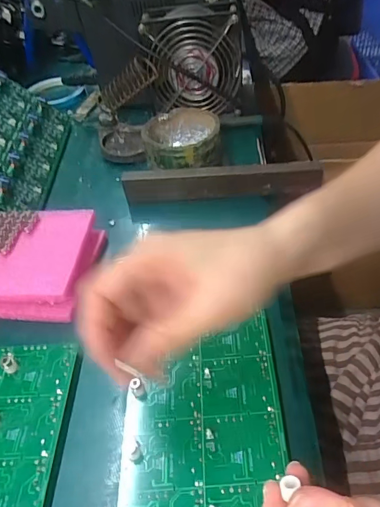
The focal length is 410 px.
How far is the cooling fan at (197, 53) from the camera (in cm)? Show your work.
Opposite edges: (192, 5), (192, 107)
True size ≈ 12.9 cm
Size in pixels = 107 - 5 = 102 px
Depth = focal length · true size / size in pixels = 410 · 12.9 / 102 = 51.9 cm
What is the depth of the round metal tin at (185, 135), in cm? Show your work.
Opposite edges: (142, 138), (220, 138)
True size ≈ 9.1 cm
Size in pixels = 220 - 142 = 78 px
Depth = focal length · true size / size in pixels = 410 · 9.1 / 78 = 47.8 cm
